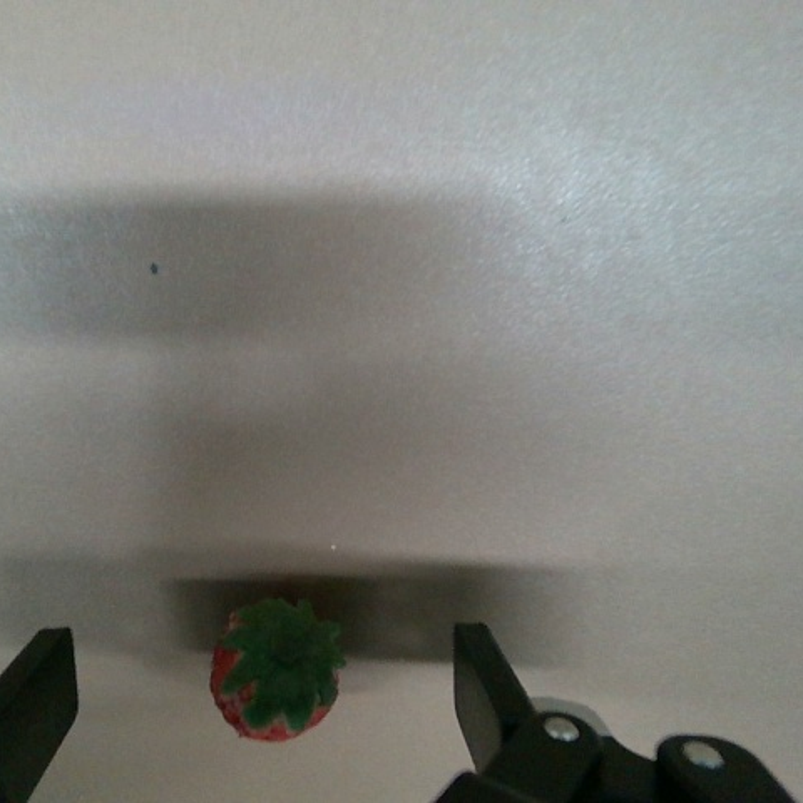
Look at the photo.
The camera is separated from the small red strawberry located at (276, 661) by 0.15 m.
